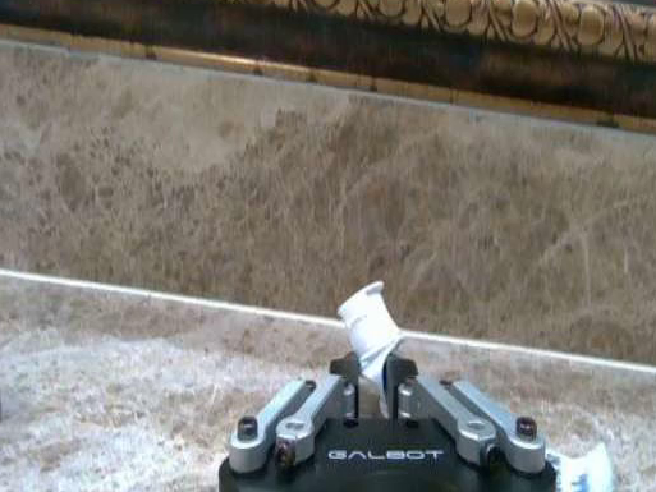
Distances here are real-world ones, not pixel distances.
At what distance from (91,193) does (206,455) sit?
0.179 meters

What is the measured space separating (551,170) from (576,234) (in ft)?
0.126

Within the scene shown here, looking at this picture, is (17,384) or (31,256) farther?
(31,256)

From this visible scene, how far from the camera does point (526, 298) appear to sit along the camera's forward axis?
0.933 feet

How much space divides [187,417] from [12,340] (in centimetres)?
12.2

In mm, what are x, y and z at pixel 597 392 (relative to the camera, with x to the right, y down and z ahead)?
(173, 71, 257)

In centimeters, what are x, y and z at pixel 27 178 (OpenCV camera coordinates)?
(-20.6, -3.5, 29.6)

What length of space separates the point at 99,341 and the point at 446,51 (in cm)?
24.8

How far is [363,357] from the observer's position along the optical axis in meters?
0.216

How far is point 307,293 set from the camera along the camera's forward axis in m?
0.297

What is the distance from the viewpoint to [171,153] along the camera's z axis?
0.931 feet

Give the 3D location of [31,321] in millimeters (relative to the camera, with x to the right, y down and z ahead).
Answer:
(-184, 35, 268)

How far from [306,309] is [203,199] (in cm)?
9.1

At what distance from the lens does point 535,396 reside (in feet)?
0.823

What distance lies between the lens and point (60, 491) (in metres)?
0.172

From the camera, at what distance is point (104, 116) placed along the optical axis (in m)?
0.282

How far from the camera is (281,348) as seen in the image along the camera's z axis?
26.9cm

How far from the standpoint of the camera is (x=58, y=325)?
0.267 meters

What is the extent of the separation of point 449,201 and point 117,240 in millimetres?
232
